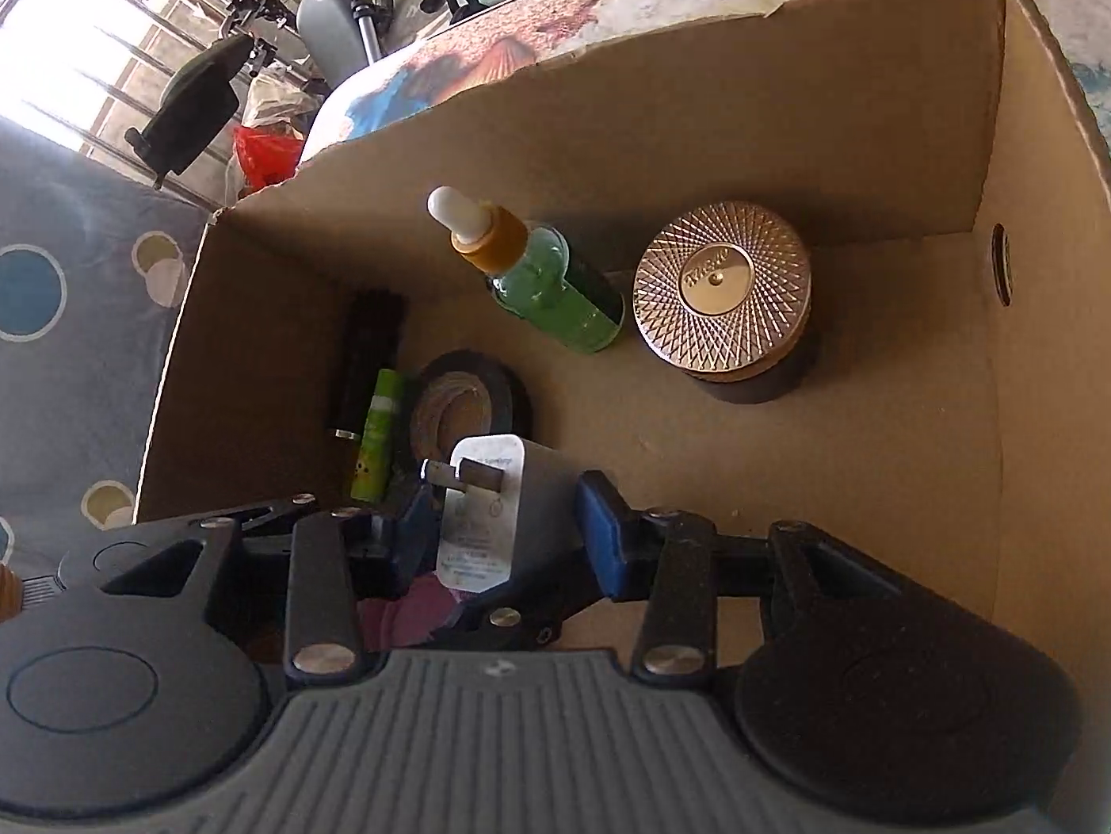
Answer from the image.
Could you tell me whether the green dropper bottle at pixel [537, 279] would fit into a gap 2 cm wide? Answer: no
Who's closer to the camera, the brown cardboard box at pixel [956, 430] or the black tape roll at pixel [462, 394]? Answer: That's the brown cardboard box.
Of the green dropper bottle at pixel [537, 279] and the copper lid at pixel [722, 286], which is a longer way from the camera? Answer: The green dropper bottle, I'd say.
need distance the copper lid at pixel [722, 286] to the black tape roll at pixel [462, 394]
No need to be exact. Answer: 13 cm or so.
